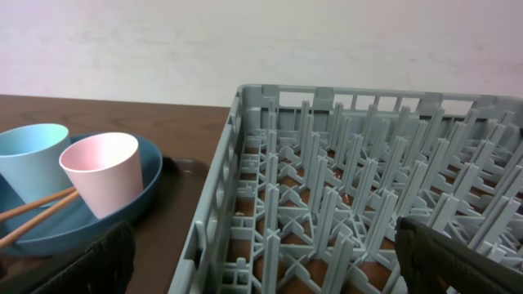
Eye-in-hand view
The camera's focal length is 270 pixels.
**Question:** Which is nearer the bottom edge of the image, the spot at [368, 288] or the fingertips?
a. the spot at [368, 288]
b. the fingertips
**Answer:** a

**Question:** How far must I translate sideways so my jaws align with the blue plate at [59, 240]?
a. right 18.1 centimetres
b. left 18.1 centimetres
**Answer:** b

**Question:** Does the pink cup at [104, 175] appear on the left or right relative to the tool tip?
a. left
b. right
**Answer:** a

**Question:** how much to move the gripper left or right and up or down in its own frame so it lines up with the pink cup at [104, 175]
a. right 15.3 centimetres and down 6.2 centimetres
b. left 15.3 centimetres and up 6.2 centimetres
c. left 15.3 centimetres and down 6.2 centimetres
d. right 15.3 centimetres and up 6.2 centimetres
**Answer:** c

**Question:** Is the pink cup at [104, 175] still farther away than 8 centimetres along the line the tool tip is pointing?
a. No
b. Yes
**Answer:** b

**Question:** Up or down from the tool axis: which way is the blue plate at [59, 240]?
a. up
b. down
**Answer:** b

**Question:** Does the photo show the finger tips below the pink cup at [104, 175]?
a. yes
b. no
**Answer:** a

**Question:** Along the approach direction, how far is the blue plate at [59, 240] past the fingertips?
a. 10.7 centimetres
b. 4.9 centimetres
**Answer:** a

